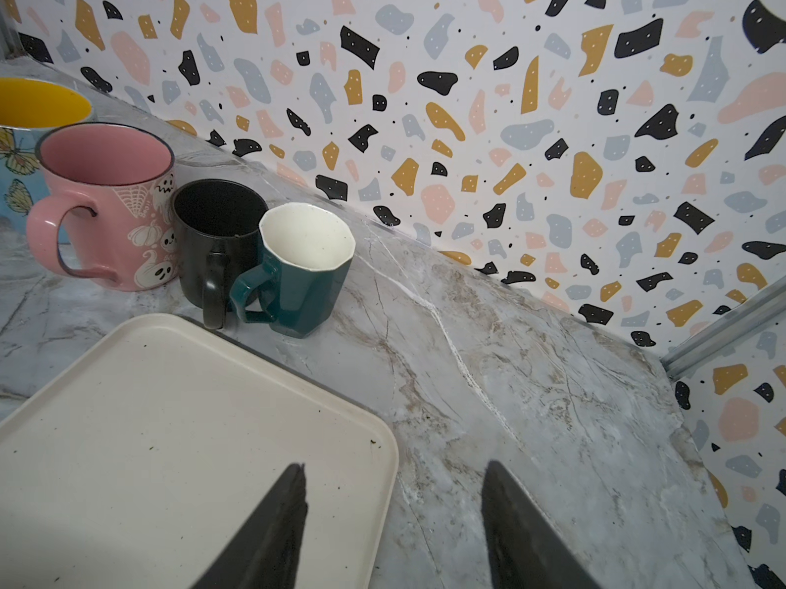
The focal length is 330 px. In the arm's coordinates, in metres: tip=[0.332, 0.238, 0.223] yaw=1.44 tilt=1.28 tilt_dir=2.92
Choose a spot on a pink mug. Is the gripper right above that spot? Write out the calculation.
Pink mug: pixel (107, 165)
Going straight down, the gripper lands at: (302, 585)
Offset right in the picture ~ -0.237 m
Offset up in the picture ~ 0.259 m
Picture right, in the arm's axes = (cos(yaw), sin(yaw)) = (cos(1.44), sin(1.44)) = (0.130, 0.991)
Picture up, in the arm's axes = (-sin(yaw), cos(yaw)) = (-0.991, 0.130)
Move = offset right * picture right + offset up * picture up = -0.237 * (0.130, 0.991) + 0.259 * (-0.991, 0.130) = (-0.287, -0.201) m
Goal = tip + move = (0.332, 0.238) + (-0.287, -0.201) = (0.045, 0.037) m
Distance to move = sqrt((-0.287)**2 + (-0.201)**2) = 0.350 m
Lined up (within 0.02 m)? 0.350 >= 0.02, so no
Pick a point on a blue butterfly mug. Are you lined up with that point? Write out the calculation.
Blue butterfly mug: pixel (1, 113)
Going straight down, the gripper lands at: (302, 585)
Offset right in the picture ~ -0.325 m
Offset up in the picture ~ 0.278 m
Picture right, in the arm's axes = (cos(yaw), sin(yaw)) = (cos(1.44), sin(1.44)) = (0.130, 0.991)
Picture up, in the arm's axes = (-sin(yaw), cos(yaw)) = (-0.991, 0.130)
Move = offset right * picture right + offset up * picture up = -0.325 * (0.130, 0.991) + 0.278 * (-0.991, 0.130) = (-0.318, -0.286) m
Goal = tip + move = (0.332, 0.238) + (-0.318, -0.286) = (0.014, -0.048) m
Distance to move = sqrt((-0.318)**2 + (-0.286)**2) = 0.428 m
Lined up (within 0.02 m)? 0.428 >= 0.02, so no
